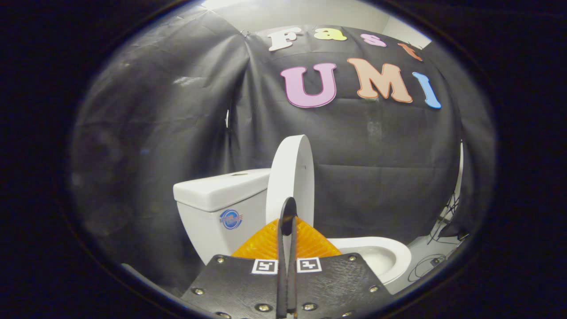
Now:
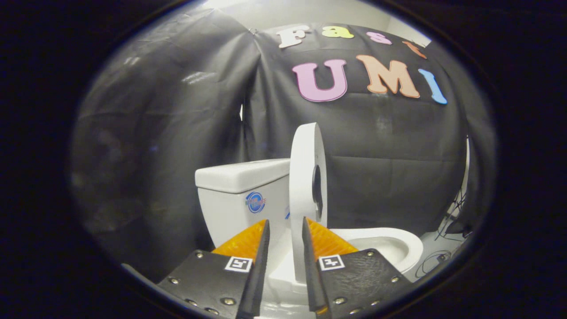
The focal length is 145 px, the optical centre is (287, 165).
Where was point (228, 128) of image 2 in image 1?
[212, 136]
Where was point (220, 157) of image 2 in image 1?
[205, 166]
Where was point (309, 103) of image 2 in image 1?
[296, 109]
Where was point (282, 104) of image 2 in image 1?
[268, 110]
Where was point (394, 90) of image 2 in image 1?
[385, 95]
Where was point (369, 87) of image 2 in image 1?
[359, 92]
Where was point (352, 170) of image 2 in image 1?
[339, 179]
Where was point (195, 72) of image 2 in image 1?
[180, 77]
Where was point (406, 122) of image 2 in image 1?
[397, 128]
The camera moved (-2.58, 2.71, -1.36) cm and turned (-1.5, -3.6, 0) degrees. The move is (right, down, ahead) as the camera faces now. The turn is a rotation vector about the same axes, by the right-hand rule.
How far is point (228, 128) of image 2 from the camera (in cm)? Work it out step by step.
Same point in image 1: (212, 136)
Lens distortion: too large to triangulate
Depth by eye ~ 57.8 cm
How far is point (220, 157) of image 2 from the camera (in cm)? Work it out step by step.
Same point in image 1: (205, 166)
Lens distortion: too large to triangulate
Depth by eye ~ 54.6 cm
